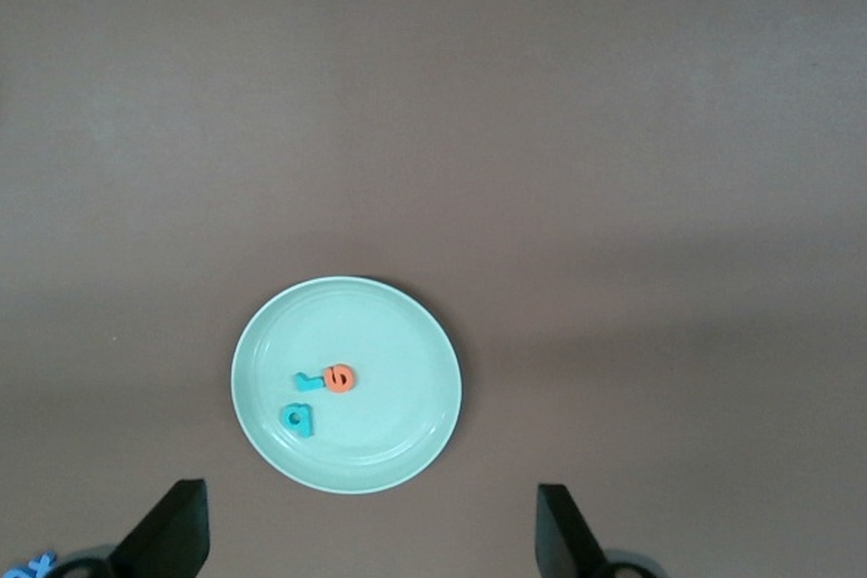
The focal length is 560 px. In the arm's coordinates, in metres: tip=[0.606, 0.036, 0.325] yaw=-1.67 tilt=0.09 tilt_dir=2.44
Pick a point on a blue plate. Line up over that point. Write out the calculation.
Blue plate: pixel (368, 438)
Spot straight below the gripper: (417, 289)
Offset right in the image ~ -0.046 m
Offset up in the image ~ -0.137 m
Image right, in the arm's axes = (cos(yaw), sin(yaw)) = (cos(-1.67), sin(-1.67)) = (-0.099, -0.995)
Image up, in the arm's axes = (-sin(yaw), cos(yaw)) = (0.995, -0.099)
Move = offset right * image right + offset up * image up = -0.046 * (-0.099, -0.995) + (-0.137) * (0.995, -0.099) = (-0.132, 0.059) m
Target = tip + move = (0.606, 0.036) + (-0.132, 0.059) = (0.474, 0.095) m
Length of the move = sqrt((-0.132)**2 + 0.059**2) = 0.145 m
Already lined up (within 0.02 m)? 0.145 >= 0.02, so no
